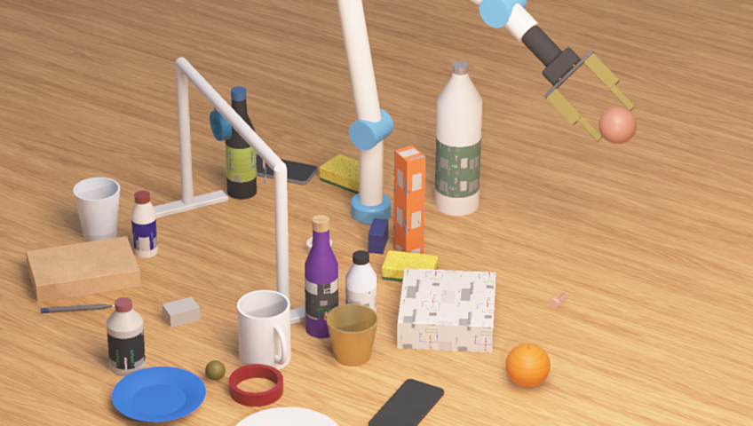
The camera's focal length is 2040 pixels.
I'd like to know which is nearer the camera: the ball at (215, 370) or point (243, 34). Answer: ball at (215, 370)
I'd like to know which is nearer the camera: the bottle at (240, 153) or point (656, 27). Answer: bottle at (240, 153)
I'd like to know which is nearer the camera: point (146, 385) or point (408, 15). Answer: point (146, 385)
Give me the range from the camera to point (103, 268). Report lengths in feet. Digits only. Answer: 12.4
